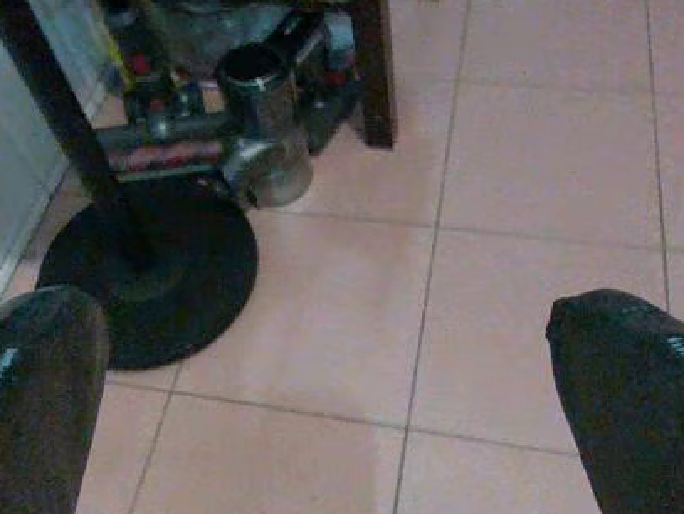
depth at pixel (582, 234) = 859 millimetres.
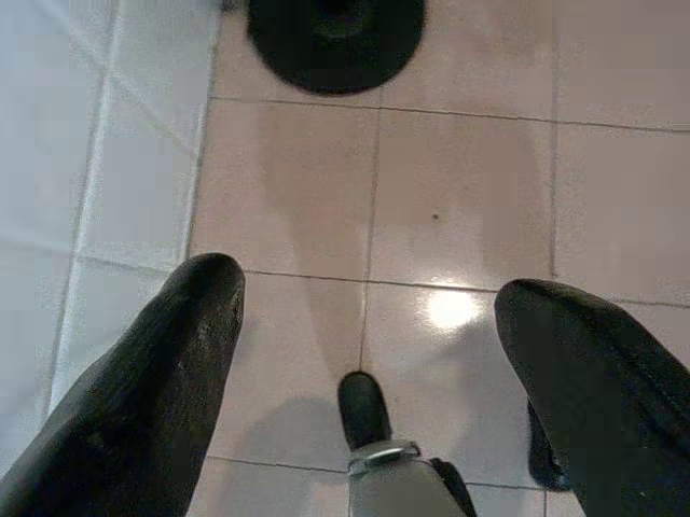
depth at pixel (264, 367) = 652 millimetres.
